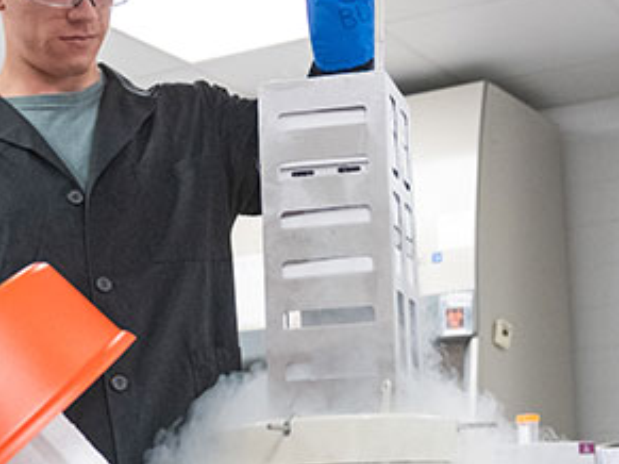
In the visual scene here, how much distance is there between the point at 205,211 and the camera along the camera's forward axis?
4.67 ft

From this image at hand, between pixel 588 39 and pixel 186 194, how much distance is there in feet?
11.3

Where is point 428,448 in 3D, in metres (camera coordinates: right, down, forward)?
(0.09, 0.16, 1.06)

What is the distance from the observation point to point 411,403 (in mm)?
1126

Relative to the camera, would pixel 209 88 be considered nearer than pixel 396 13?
Yes

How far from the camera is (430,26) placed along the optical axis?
14.7ft

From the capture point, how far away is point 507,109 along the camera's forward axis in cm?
496

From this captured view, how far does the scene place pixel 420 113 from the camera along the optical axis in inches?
194

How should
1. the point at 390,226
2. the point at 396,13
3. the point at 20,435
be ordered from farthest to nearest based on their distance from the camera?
1. the point at 396,13
2. the point at 390,226
3. the point at 20,435

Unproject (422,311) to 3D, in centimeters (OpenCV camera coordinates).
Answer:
(10, 7, 121)

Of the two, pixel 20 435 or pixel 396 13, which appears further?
pixel 396 13

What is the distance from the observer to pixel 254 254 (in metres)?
5.12

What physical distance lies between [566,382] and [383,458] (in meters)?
4.26

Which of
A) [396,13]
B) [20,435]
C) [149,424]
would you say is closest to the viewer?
[20,435]

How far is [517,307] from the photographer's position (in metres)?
4.84

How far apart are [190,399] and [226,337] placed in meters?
0.09

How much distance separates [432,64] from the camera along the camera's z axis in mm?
4876

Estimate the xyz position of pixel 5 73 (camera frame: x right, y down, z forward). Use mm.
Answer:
(-330, -174, 1554)

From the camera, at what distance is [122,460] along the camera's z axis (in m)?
1.29

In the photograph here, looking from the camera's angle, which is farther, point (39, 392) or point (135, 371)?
point (135, 371)

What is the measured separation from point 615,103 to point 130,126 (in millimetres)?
4071

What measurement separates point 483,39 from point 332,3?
347cm

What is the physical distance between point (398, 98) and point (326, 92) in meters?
0.07
